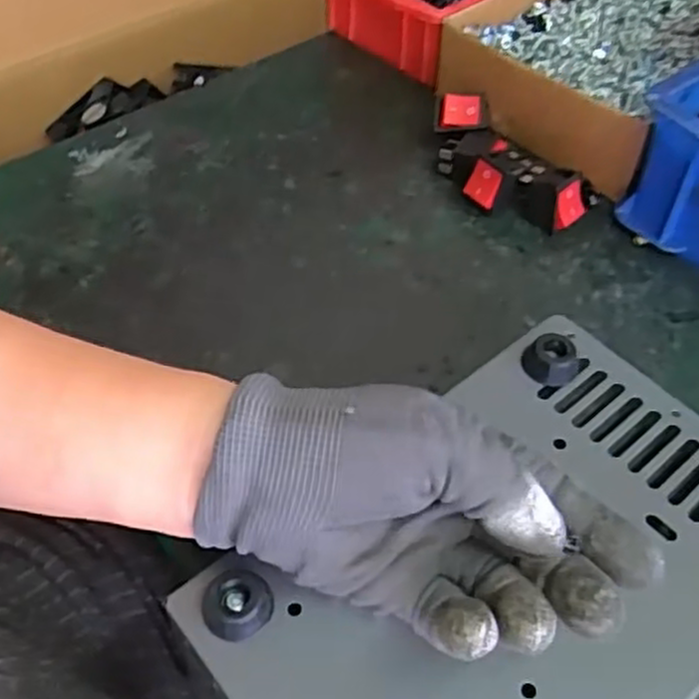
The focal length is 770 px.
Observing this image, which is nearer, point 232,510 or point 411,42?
point 232,510

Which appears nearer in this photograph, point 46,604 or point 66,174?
point 46,604

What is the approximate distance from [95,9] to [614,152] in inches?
24.45

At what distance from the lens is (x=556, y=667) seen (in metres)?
0.279

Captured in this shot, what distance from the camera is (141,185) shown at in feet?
1.540

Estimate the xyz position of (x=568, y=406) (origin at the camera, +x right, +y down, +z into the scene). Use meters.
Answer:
(0.100, 0.026, 0.351)

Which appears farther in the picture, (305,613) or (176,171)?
(176,171)

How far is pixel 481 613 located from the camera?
240 millimetres

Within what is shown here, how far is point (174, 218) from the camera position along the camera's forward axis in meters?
0.448

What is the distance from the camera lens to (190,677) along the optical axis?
16.57 inches

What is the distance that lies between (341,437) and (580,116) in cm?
29.1

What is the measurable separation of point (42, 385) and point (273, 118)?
0.302m

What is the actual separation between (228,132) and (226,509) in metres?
0.321

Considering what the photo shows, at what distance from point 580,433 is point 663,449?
36 mm

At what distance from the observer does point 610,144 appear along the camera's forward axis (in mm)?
442

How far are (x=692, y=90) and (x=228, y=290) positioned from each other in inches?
10.52

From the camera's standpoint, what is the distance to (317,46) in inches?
23.07

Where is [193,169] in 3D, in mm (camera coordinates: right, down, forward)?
(-98, -113, 478)

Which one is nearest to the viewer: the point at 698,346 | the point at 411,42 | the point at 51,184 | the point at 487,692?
the point at 487,692

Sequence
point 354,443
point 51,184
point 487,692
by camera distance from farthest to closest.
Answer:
point 51,184 > point 487,692 > point 354,443

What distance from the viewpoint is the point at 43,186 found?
1.535 feet

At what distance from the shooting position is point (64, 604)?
1.367ft

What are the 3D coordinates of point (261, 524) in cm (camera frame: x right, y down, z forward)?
(-2.9, 5.8, 25.6)
